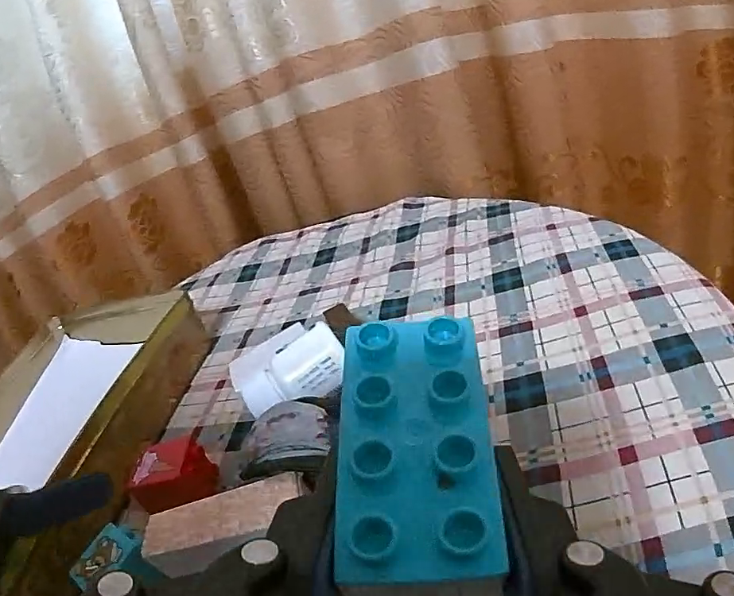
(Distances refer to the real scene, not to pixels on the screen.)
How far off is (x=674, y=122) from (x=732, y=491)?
1.636ft

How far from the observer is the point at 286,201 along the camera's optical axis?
0.581 m

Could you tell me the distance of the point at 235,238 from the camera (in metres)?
0.613

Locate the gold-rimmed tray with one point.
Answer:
(149,388)

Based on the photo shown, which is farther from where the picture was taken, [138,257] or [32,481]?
[138,257]

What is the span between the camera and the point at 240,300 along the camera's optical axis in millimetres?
445

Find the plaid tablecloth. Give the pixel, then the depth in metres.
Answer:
(650, 388), 0.196 metres

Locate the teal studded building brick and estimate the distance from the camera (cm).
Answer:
[420,462], 8.9 cm

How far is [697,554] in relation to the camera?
123 millimetres

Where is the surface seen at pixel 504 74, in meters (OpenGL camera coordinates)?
(0.138, 0.238, -0.461)

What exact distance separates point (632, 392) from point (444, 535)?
0.164 meters

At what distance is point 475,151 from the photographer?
1.549 ft

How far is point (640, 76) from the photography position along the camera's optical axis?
46.1 centimetres

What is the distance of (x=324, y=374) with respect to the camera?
0.769 feet

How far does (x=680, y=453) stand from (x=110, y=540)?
0.867 ft

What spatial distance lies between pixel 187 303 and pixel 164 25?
36.6 cm

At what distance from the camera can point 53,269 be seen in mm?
675

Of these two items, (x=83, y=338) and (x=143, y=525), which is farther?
(x=83, y=338)

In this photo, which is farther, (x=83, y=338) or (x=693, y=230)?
(x=693, y=230)

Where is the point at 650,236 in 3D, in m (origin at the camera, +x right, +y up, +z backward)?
(0.369, 0.087, -0.563)
